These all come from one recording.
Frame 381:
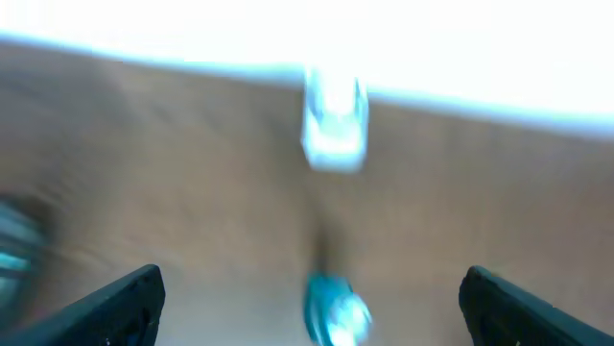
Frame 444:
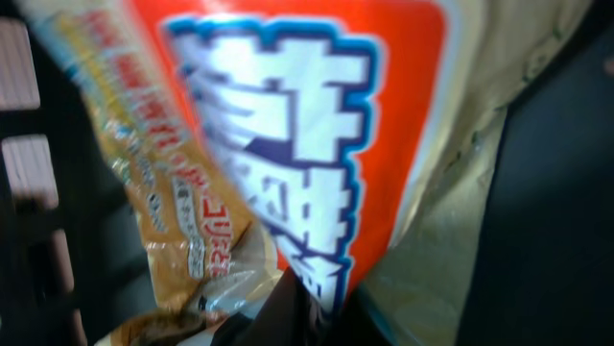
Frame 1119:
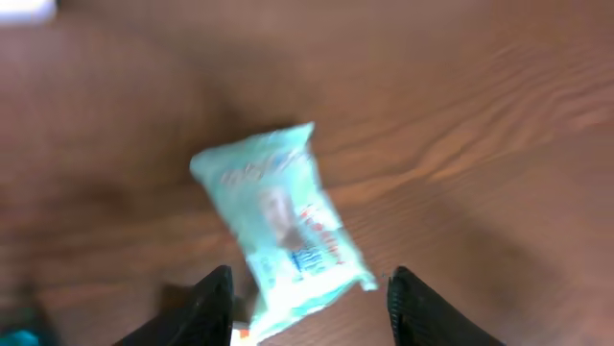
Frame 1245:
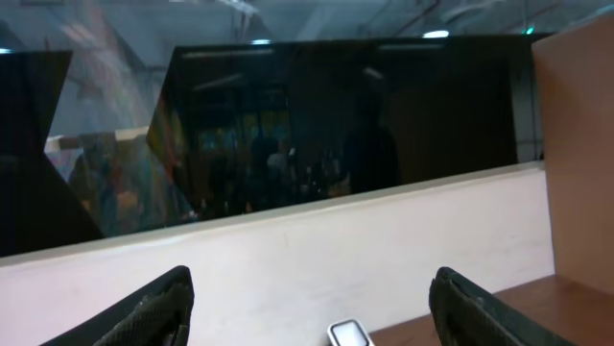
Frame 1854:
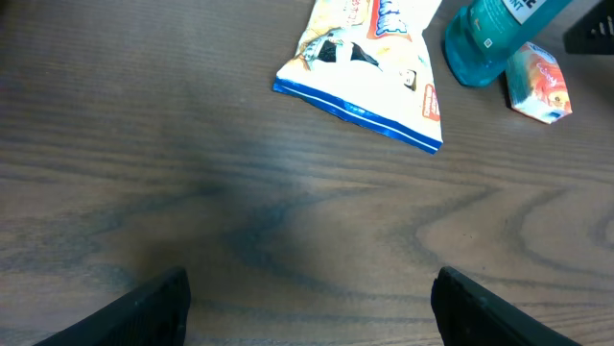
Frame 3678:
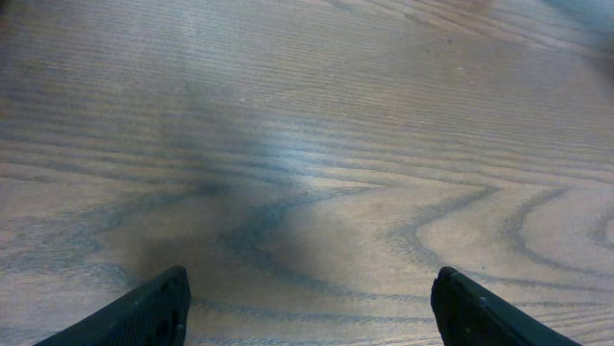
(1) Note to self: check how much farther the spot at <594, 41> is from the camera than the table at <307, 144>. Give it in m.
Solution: 0.19
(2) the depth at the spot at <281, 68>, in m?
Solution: 0.24
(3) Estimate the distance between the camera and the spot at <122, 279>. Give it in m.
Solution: 0.16
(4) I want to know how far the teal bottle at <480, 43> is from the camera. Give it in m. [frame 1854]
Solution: 0.27
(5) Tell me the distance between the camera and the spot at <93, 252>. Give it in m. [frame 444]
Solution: 0.13
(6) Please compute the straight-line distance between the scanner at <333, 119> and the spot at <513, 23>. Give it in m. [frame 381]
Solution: 0.28
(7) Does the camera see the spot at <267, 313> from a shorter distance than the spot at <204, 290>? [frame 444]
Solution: Yes.
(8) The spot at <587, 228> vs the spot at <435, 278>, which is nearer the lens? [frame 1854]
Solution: spot at <435, 278>
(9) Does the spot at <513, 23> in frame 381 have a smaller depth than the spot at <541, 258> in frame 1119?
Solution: No.
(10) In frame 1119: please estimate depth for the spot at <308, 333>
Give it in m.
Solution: 0.21
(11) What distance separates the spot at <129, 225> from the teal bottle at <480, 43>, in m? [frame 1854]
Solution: 0.31
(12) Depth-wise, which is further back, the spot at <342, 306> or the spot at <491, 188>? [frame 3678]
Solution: spot at <491, 188>
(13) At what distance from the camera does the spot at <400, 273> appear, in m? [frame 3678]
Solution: 0.21
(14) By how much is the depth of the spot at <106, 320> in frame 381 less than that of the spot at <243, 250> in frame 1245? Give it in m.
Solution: 0.68
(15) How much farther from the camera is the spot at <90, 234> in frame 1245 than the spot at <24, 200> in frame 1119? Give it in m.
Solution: 0.52
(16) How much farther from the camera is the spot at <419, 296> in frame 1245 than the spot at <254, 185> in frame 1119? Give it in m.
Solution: 0.69
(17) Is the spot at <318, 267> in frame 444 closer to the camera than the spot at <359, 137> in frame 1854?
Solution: Yes.
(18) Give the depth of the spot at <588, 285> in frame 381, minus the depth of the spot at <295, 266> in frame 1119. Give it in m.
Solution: 0.34
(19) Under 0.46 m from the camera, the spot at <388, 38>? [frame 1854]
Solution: Yes.
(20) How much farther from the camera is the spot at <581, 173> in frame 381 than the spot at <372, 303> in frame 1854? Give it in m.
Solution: 0.42
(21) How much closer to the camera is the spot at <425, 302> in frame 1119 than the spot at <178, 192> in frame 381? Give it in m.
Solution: 0.41
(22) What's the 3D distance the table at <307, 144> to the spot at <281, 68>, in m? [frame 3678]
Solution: 0.07
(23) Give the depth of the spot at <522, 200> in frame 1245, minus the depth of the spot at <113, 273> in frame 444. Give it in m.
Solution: 0.84
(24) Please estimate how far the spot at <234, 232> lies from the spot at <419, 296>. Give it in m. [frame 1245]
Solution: 0.56
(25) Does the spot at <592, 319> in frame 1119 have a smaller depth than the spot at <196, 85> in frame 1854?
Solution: No.
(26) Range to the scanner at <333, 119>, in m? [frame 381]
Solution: 0.49
